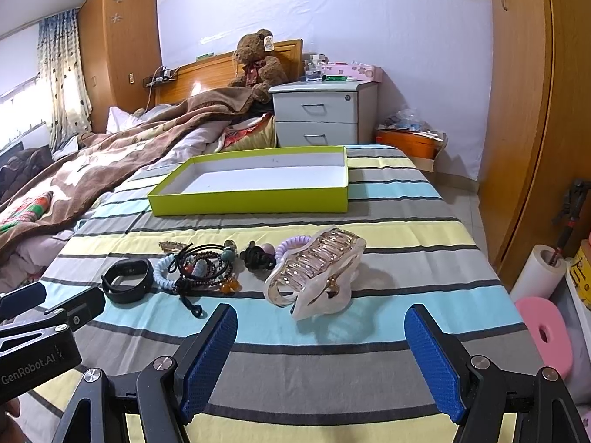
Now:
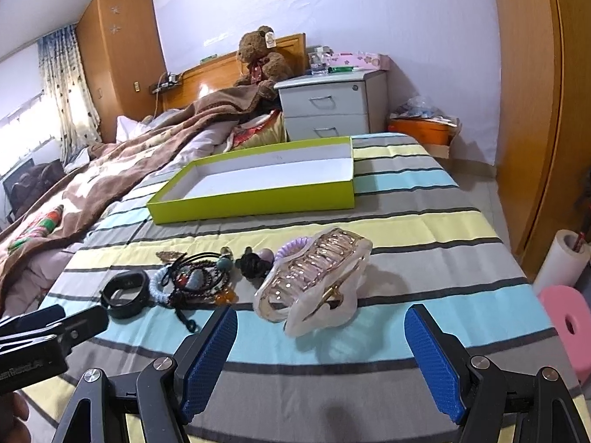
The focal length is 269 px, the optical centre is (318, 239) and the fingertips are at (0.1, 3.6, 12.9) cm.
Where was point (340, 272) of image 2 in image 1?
[339, 266]
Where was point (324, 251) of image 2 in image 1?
[326, 246]
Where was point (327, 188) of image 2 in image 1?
[322, 193]
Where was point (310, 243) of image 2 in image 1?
[313, 239]
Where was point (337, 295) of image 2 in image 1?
[334, 287]
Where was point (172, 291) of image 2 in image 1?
[178, 278]
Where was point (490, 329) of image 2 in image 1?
[467, 321]
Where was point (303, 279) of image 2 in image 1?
[309, 268]
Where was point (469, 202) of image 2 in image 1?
[451, 213]
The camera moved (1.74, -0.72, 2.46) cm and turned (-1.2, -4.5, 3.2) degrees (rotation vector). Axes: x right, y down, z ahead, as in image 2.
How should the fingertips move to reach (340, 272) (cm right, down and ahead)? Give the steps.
In image 1: (339, 266)
Lens distortion: small
With the camera's turn undone = (339, 266) rotated by (1.2, 4.5, -3.2) degrees = (362, 259)
Shift in x = 362 - 340 = 22 px
Pixels from centre = 362 - 318 = 44 px
Depth = (focal length · move right - pixels from centre · move ahead) / shift = (269 · 1.74 - 44 · 2.46) / 22 = (468.06 - 108.24) / 22 = 359.82 / 22 = 16.4 cm
Right of the camera = (x - centre x) · depth / focal length = (340 - 318) · 16.4 / 269 = 1.3 cm
Down from the camera = (y - centre y) · depth / focal length = (272 - 239) · 16.4 / 269 = 2.0 cm
From the fingertips = (right, down, depth) - fingertips = (1.3, 2.0, 16.4) - (0.1, 3.6, 12.9) = (1.2, -1.6, 3.5) cm
Would the fingertips close on that exact spot? no
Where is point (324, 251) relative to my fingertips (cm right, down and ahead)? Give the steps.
In image 1: (326, 246)
Lens distortion: small
With the camera's turn undone = (326, 246) rotated by (1.2, 4.5, -3.2) degrees = (347, 239)
Shift in x = 347 - 324 = 23 px
Pixels from centre = 347 - 318 = 29 px
Depth = (focal length · move right - pixels from centre · move ahead) / shift = (269 · 1.74 - 29 · 2.46) / 23 = (468.06 - 71.34) / 23 = 396.72 / 23 = 17.2 cm
Right of the camera = (x - centre x) · depth / focal length = (324 - 318) · 17.2 / 269 = 0.4 cm
Down from the camera = (y - centre y) · depth / focal length = (251 - 239) · 17.2 / 269 = 0.8 cm
From the fingertips = (right, down, depth) - fingertips = (0.4, 0.8, 17.2) - (0.1, 3.6, 12.9) = (0.3, -2.8, 4.3) cm
Would the fingertips close on that exact spot? no
